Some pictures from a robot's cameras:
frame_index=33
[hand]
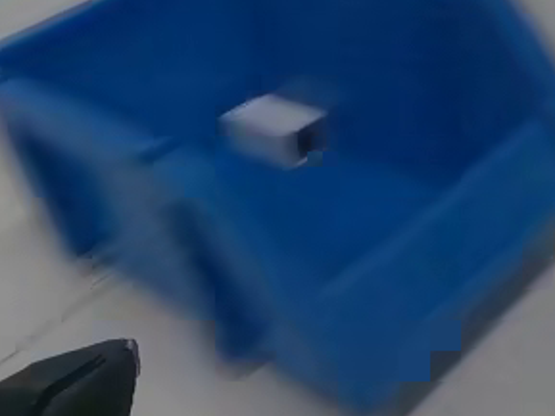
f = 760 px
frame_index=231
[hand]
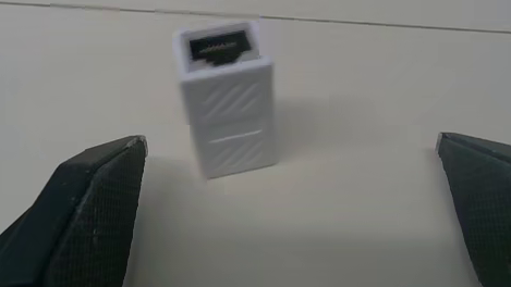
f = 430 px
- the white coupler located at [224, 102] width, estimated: 2.0cm
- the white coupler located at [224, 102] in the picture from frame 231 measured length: 3.9cm
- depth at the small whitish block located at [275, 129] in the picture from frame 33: 30.1cm
